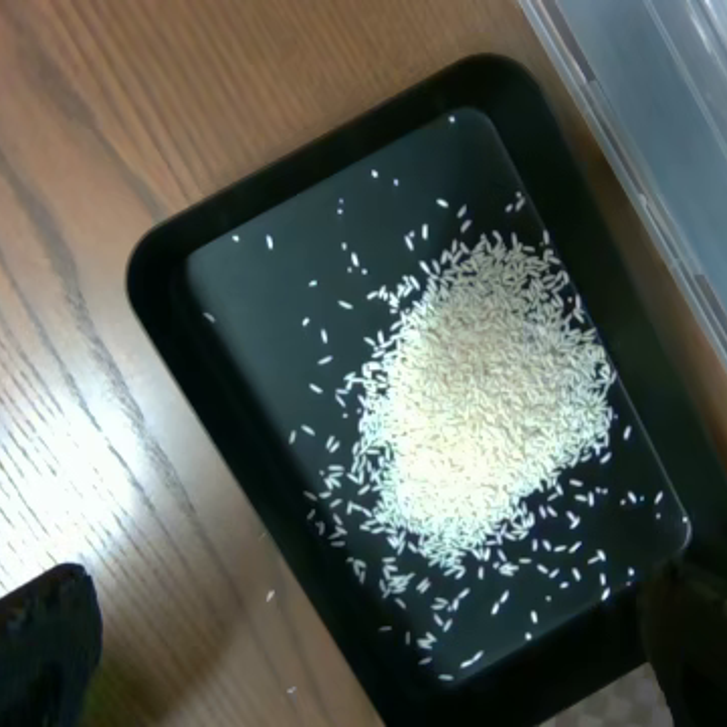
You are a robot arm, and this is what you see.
Does reaching the black tray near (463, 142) mean moving the hand left or right?

right

How far away from the viewer does the black tray sit (m)?

0.299 metres

